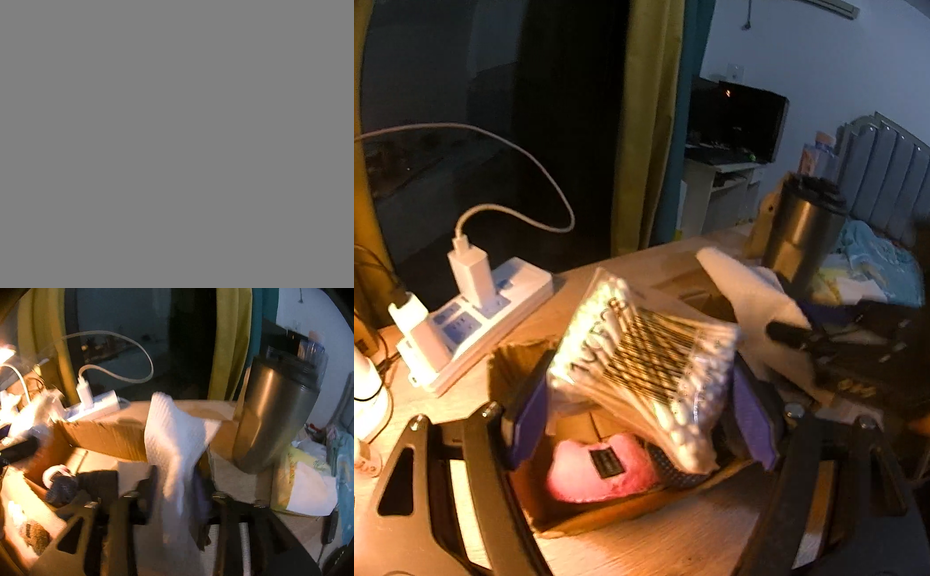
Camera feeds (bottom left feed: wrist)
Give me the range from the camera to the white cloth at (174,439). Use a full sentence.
The white cloth at (174,439) sits 5 inches from the camera.

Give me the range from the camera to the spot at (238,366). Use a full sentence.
The spot at (238,366) sits 25 inches from the camera.

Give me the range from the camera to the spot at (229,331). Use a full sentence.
The spot at (229,331) sits 19 inches from the camera.

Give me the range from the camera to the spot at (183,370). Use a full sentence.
The spot at (183,370) sits 29 inches from the camera.

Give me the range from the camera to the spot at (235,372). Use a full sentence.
The spot at (235,372) sits 26 inches from the camera.

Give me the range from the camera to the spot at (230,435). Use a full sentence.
The spot at (230,435) sits 10 inches from the camera.

